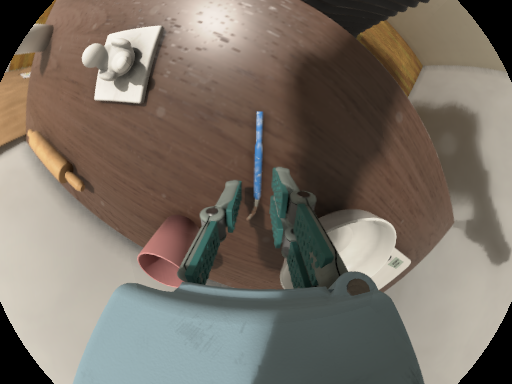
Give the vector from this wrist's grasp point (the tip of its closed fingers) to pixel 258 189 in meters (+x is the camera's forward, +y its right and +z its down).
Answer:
(0.046, 0.002, -0.009)

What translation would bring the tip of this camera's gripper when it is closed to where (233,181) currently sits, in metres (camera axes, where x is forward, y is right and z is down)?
(0.006, -0.019, -0.015)

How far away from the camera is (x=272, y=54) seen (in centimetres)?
11.7

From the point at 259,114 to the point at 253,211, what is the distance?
0.350 feet

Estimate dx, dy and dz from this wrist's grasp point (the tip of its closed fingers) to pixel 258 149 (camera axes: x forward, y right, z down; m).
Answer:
(0.026, 0.002, -0.047)

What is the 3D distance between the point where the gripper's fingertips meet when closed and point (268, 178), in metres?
0.054

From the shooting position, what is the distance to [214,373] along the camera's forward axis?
1.7 centimetres

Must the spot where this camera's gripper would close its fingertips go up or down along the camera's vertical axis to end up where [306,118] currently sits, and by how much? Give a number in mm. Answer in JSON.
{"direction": "up", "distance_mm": 78}

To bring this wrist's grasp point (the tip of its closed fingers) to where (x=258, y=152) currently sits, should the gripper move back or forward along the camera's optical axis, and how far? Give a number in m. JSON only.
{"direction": "forward", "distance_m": 0.027}

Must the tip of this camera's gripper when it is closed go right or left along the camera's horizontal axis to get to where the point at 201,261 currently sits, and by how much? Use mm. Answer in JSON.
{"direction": "left", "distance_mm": 24}

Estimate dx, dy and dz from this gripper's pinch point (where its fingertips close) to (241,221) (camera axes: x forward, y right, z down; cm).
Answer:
(7.7, -1.8, 3.0)

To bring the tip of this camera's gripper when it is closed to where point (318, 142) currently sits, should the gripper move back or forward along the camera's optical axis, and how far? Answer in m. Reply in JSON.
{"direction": "forward", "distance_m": 0.027}

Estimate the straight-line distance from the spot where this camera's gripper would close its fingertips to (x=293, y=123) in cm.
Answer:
8.3

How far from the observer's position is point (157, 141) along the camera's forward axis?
15.8 centimetres

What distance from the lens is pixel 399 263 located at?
0.801ft

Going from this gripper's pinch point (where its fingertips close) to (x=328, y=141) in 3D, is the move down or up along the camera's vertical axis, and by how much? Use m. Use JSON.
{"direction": "up", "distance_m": 0.059}

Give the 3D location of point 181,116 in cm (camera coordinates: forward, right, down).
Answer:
(14.6, -7.5, -7.6)

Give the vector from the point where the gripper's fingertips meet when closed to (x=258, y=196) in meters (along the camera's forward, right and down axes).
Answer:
(0.051, 0.002, -0.002)
